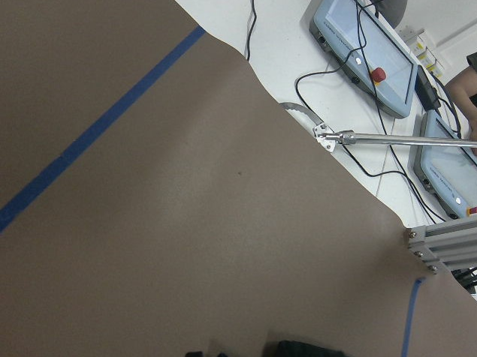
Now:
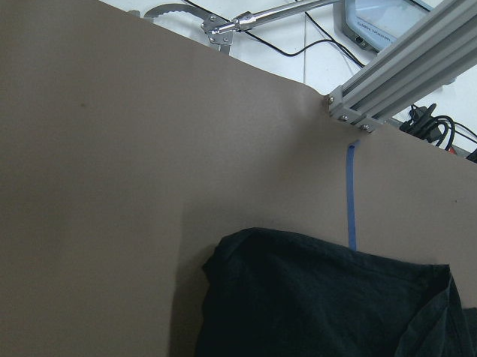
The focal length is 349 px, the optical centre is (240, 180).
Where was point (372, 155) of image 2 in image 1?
[431, 295]
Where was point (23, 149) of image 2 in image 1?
[193, 193]
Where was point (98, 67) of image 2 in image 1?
[256, 146]
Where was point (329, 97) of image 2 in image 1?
[411, 231]
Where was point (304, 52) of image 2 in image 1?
[380, 177]
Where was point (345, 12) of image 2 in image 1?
[421, 155]
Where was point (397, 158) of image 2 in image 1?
[450, 305]
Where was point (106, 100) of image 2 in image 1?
[255, 173]
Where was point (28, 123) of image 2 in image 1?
[201, 173]
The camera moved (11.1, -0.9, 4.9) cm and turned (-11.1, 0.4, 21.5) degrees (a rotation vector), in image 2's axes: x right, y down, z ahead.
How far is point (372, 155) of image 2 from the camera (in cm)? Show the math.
Same point in image 1: (431, 295)
Lens distortion: small
Corrected for the turn = (431, 295) rotated by (11.1, -0.4, -21.5) degrees = (439, 151)
Parallax in x = 439 − 372 = 67 px
Pixels from centre = 439 − 240 = 199 px
Depth = (focal length × move right − pixels from centre × move ahead) / parallax = (349 × 11.1 − 199 × 4.9) / 67 = (3873.9 − 975.1) / 67 = 2898.8 / 67 = 43.3 cm
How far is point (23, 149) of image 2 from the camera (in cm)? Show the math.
Same point in image 1: (193, 193)
Lens distortion: small
Corrected for the turn = (193, 193) rotated by (11.1, -0.4, -21.5) degrees = (186, 144)
Parallax in x = 186 − 23 = 163 px
Pixels from centre = 186 − 240 = -54 px
Depth = (focal length × move right − pixels from centre × move ahead) / parallax = (349 × 11.1 − (-54) × 4.9) / 163 = (3873.9 − (-264.6)) / 163 = 4138.5 / 163 = 25.4 cm
